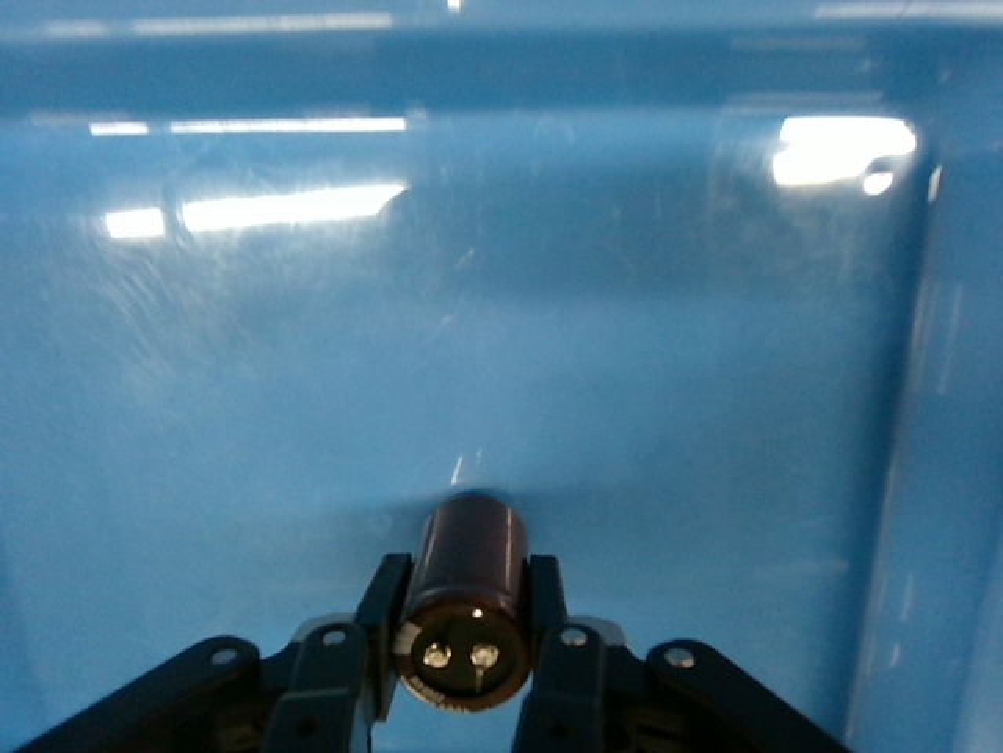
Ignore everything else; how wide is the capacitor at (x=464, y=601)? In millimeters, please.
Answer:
26 mm
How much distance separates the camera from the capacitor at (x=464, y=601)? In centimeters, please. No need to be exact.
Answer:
13 cm
